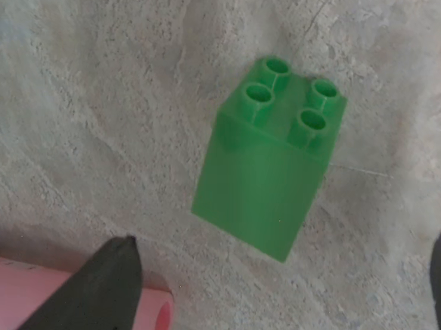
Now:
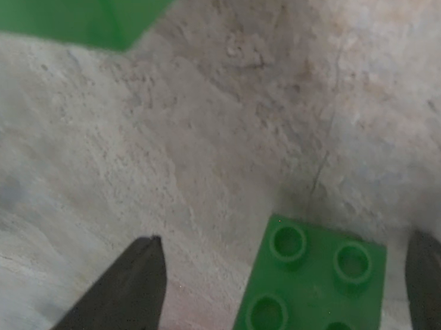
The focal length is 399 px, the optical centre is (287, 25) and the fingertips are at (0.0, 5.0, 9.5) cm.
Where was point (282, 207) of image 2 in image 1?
[274, 48]
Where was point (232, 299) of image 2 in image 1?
[172, 176]
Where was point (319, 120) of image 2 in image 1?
out of view
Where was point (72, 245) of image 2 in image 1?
[18, 103]
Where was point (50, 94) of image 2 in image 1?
out of view
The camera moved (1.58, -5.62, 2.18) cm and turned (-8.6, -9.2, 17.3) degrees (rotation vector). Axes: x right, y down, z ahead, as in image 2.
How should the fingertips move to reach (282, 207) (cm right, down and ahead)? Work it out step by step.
Match in image 1: (274, 48)
Lens distortion: small
Corrected for the turn = (274, 48) rotated by (8.6, 9.2, -17.3) degrees = (336, -18)
Disparity in y = -18 - 207 = -225 px
Pixels from centre = -18 - 25 = -43 px
Depth = (focal length * move down - pixels from centre * move ahead) / disparity = (399 * (-5.62) - (-43) * 2.18) / (-225) = (-2242.38 - (-93.74)) / (-225) = -2148.64 / (-225) = 9.5 cm
Right of the camera ≈ -0.1 cm
Down from the camera ≈ 4.1 cm
From the fingertips = (right, down, depth) - fingertips = (-0.1, 4.1, 9.5) - (0.0, 5.0, 9.5) = (-0.1, -0.9, 0.0) cm
Between the fingers? yes
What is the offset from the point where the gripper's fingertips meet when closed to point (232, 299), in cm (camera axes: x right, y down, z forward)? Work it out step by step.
Match in image 1: (172, 176)
Lens distortion: small
Corrected for the turn = (172, 176) rotated by (8.6, 9.2, -17.3) degrees = (279, 125)
Disparity in y = 125 - 299 = -174 px
Pixels from centre = 125 - 25 = 100 px
Depth = (focal length * move down - pixels from centre * move ahead) / disparity = (399 * (-5.62) - 100 * 2.18) / (-174) = (-2242.38 - 218) / (-174) = -2460.38 / (-174) = 14.1 cm
Right of the camera ≈ -1.9 cm
Down from the camera ≈ 9.1 cm
From the fingertips = (right, down, depth) - fingertips = (-1.9, 9.1, 14.1) - (0.0, 5.0, 9.5) = (-1.9, 4.1, 4.6) cm
Between the fingers? no
